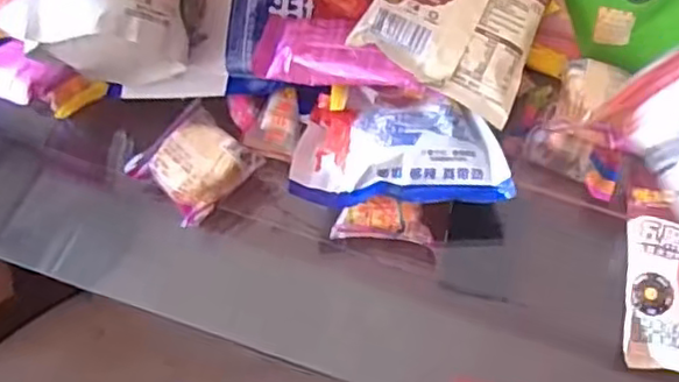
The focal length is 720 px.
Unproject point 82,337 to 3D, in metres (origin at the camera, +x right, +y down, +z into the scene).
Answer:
(-0.282, 0.164, 0.899)

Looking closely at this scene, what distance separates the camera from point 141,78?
1.395 feet

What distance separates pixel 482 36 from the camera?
0.358m

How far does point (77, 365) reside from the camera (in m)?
0.897

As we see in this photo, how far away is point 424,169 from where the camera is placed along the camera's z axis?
14.39 inches

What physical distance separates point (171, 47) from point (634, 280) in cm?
26.4

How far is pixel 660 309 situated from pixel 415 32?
185mm

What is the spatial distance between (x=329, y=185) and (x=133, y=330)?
582mm

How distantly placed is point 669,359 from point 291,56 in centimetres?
24.3

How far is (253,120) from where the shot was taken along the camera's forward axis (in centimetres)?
41.7

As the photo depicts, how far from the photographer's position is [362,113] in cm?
38.8

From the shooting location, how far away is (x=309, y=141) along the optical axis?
0.382m

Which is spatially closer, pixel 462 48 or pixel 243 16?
pixel 462 48

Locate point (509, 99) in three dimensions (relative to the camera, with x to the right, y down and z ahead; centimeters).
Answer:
(8.6, -4.7, 35.6)

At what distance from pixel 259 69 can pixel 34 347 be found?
0.648 m

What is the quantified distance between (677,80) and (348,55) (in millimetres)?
165

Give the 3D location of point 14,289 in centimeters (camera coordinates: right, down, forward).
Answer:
(-34.6, 10.6, 88.1)

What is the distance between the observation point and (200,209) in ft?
1.289

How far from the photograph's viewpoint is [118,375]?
2.919 ft
